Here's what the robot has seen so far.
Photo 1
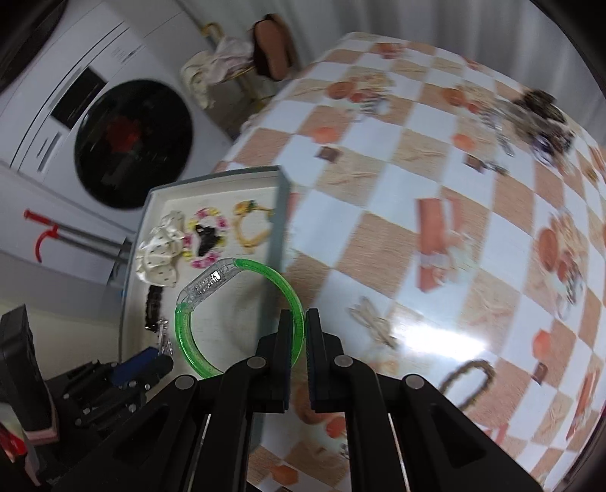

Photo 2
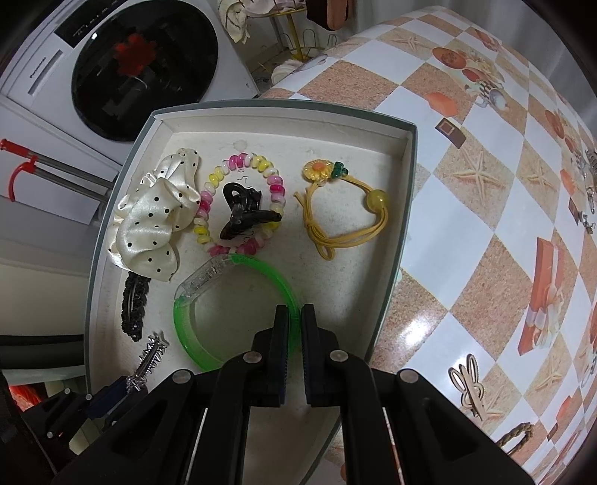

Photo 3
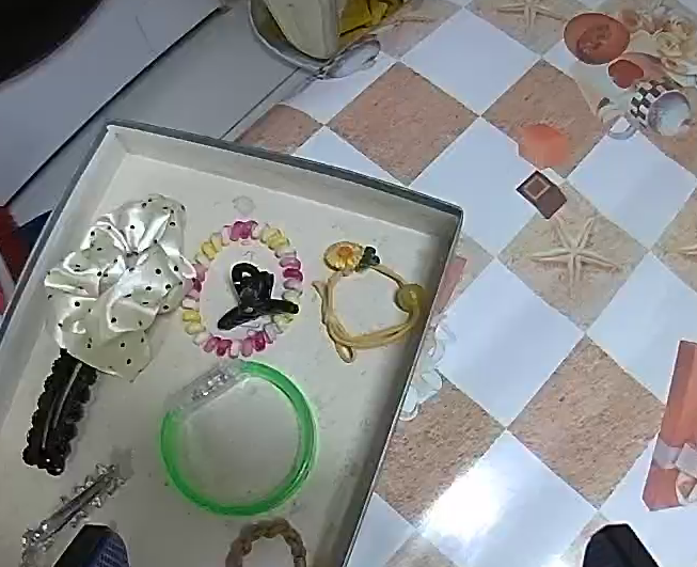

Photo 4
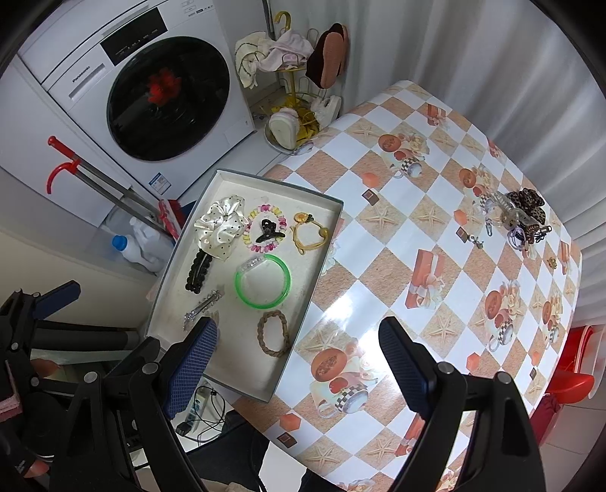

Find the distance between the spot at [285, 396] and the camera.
The spot at [285, 396] sits about 283 millimetres away.

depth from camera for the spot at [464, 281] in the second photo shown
Maybe 115 millimetres.

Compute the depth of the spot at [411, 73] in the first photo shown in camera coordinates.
About 252 millimetres.

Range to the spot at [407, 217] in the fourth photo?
Looks like 337 millimetres.

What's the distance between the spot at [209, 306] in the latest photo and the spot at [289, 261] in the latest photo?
Close to 134 millimetres.

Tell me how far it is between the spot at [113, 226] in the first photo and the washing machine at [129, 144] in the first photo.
Looks like 317 millimetres.

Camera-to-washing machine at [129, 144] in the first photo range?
Around 574 millimetres.

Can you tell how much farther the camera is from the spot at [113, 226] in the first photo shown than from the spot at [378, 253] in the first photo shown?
Approximately 482 millimetres.

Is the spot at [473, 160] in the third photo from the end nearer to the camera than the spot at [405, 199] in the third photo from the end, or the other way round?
Looks like the spot at [405, 199] in the third photo from the end.

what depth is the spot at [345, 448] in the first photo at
Estimated at 161 millimetres.

